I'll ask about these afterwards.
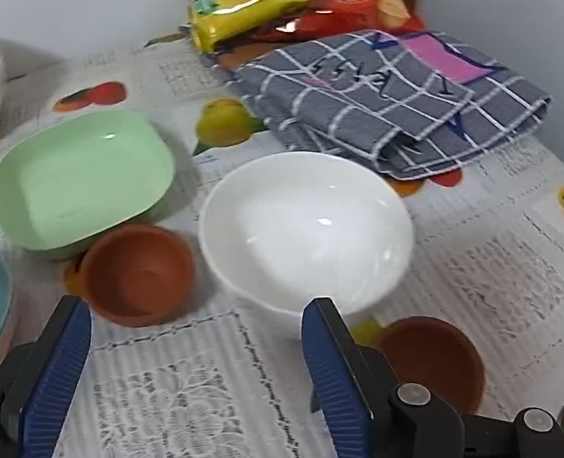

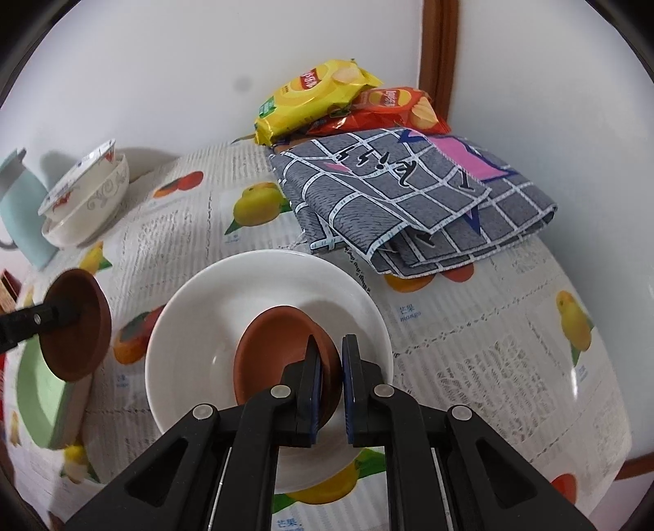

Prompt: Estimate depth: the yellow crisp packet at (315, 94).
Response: About 26.2 cm

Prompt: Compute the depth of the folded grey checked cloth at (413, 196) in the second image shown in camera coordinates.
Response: About 20.4 cm

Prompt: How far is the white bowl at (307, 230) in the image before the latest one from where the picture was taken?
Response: About 30.0 cm

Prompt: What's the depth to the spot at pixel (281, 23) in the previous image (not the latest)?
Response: About 48.3 cm

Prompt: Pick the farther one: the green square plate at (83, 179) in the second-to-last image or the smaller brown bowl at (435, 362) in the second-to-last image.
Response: The green square plate

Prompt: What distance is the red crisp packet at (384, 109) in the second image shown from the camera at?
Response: About 28.4 cm

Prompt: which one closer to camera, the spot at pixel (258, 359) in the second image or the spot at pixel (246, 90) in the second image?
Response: The spot at pixel (258, 359) in the second image

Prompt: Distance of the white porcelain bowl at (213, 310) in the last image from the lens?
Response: About 13.5 cm

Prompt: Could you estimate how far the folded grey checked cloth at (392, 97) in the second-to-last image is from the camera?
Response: About 39.2 cm

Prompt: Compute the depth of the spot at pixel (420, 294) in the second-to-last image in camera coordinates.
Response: About 29.2 cm

